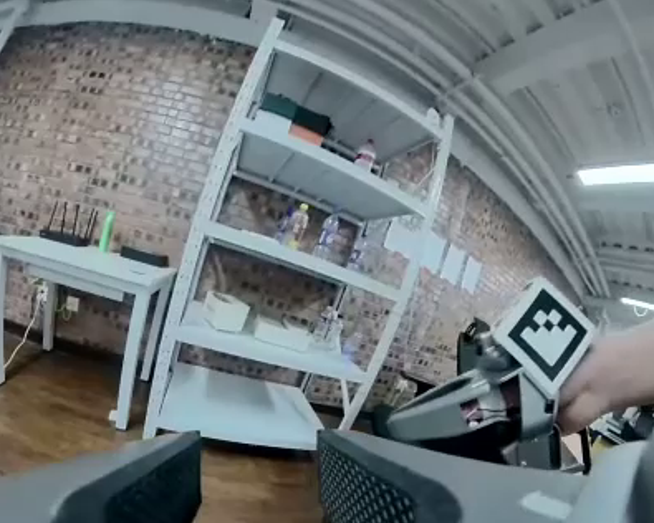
In camera coordinates, the point at (355, 255) has a depth of 53.0 in.
Going straight from the point at (47, 374) to the point at (355, 255) covers 73.0 in.
The real-world distance between the point at (85, 316) and the point at (479, 275) is approximately 127.9 in.
The real-world distance between the point at (303, 96) and the point at (163, 270) is approximately 46.5 in.
As far as I can tell, the point at (303, 96) is 49.9 in from the camera.
